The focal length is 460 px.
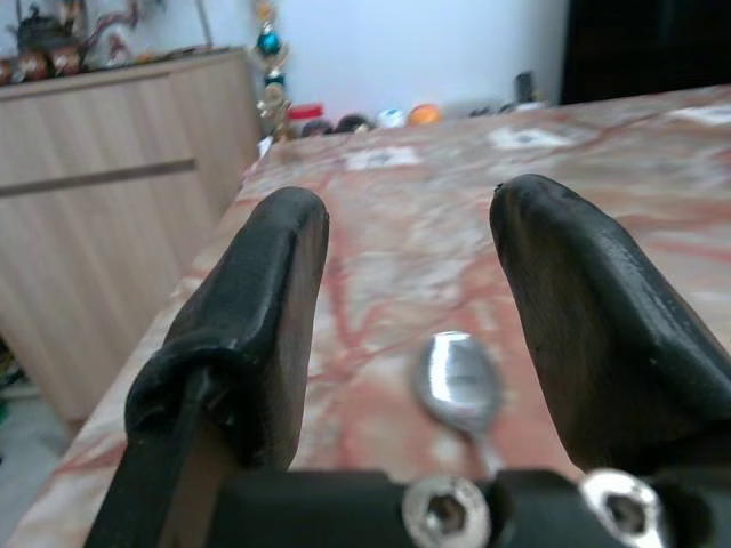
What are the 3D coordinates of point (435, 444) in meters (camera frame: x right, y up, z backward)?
(0.035, -0.083, -0.215)

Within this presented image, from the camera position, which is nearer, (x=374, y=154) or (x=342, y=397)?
(x=342, y=397)

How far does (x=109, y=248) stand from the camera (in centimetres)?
96.0

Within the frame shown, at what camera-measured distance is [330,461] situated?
0.703 feet

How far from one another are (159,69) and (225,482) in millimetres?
903

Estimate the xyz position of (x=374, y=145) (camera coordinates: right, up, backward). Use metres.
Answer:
(0.020, 0.208, -0.780)

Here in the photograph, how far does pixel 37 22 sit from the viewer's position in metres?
0.890

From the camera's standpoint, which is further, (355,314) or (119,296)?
(119,296)

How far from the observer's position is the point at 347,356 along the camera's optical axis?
0.283m

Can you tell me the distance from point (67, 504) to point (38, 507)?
1.4cm

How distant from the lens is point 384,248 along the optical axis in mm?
412

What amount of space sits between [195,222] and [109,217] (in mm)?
173

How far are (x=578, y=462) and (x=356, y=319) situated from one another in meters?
0.250

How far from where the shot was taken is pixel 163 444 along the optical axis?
0.061 metres

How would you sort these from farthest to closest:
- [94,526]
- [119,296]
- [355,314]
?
1. [119,296]
2. [355,314]
3. [94,526]

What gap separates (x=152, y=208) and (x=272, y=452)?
3.133 feet

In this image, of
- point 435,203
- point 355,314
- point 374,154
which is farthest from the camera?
point 374,154

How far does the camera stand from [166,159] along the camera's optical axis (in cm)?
87.4

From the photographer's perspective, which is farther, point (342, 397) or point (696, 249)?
point (696, 249)

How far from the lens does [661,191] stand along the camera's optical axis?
450 millimetres

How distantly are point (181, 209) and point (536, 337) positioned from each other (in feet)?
3.081

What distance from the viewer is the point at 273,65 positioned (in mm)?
1317

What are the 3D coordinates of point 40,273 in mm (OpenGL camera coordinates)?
(-691, -13, -981)
